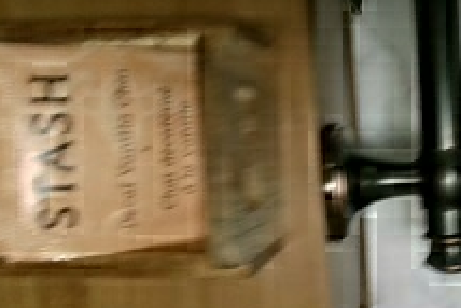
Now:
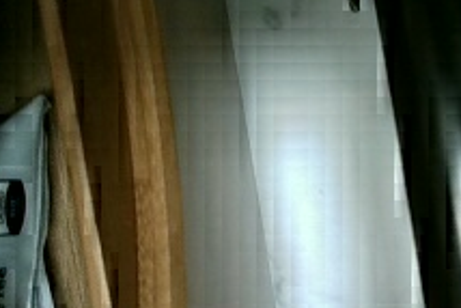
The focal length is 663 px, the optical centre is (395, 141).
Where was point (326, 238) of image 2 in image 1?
hidden
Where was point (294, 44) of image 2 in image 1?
out of view
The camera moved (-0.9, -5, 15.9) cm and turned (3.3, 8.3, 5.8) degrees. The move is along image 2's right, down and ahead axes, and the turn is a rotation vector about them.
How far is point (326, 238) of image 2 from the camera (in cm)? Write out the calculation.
Match in image 1: hidden, so can't triangulate
Depth ≈ 20.7 cm
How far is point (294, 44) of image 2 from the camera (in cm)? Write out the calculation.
Match in image 1: out of view, so can't triangulate
Depth ≈ 20.3 cm
